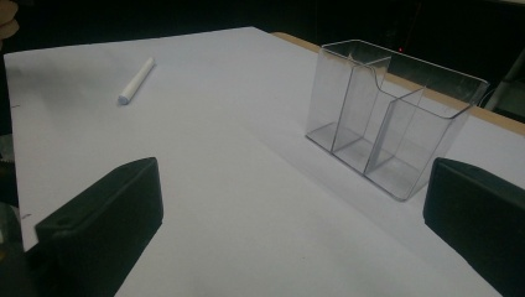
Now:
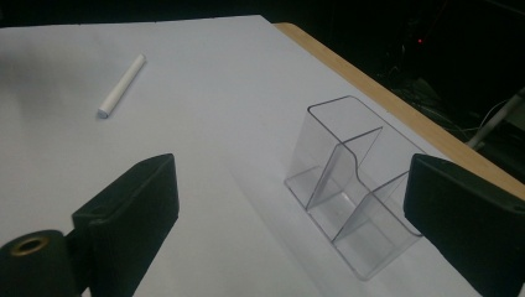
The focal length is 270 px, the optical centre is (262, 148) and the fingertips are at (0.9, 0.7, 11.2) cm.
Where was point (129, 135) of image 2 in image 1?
[150, 115]
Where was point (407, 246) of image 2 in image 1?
[440, 138]
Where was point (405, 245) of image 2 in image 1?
[438, 137]
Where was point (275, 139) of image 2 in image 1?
[288, 108]
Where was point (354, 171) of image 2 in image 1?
[375, 86]
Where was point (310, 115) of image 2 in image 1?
[322, 52]
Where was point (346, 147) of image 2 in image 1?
[363, 66]
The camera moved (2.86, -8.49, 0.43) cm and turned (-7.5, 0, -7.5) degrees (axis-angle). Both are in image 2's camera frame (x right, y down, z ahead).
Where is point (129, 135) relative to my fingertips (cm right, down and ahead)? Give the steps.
Same point in image 1: (150, 115)
Lens distortion: small
Corrected for the turn = (150, 115) rotated by (7.5, 0, 7.5) degrees = (155, 63)
Parallax in y = 63 − 135 = -72 px
Pixels from centre = 63 − 148 = -85 px
Depth = (focal length × move down − pixels from centre × move ahead) / parallax = (270 × (-8.49) − (-85) × 0.43) / (-72) = (-2292.3 − (-36.55)) / (-72) = -2255.75 / (-72) = 31.3 cm
Right of the camera = (x − centre x) × depth / focal length = (129 − 262) × 31.3 / 270 = -15.4 cm
Down from the camera = (y − centre y) × depth / focal length = (135 − 148) × 31.3 / 270 = -1.5 cm
From the fingertips = (right, down, depth) − fingertips = (-15.4, -1.5, 31.3) − (0.9, 0.7, 11.2) = (-16.3, -2.2, 20.1) cm
Between the fingers? no
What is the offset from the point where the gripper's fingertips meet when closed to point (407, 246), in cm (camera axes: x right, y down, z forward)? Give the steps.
Same point in image 1: (440, 138)
Lens distortion: small
Corrected for the turn = (440, 138) rotated by (7.5, 0, 7.5) degrees = (443, 126)
Parallax in y = 126 − 246 = -120 px
Pixels from centre = 126 − 148 = -22 px
Depth = (focal length × move down − pixels from centre × move ahead) / parallax = (270 × (-8.49) − (-22) × 0.43) / (-120) = (-2292.3 − (-9.46)) / (-120) = -2282.84 / (-120) = 19.0 cm
Right of the camera ≈ 10.4 cm
Down from the camera ≈ 7.0 cm
From the fingertips = (right, down, depth) − fingertips = (10.4, 7.0, 19.0) − (0.9, 0.7, 11.2) = (9.5, 6.3, 7.8) cm
Between the fingers? no
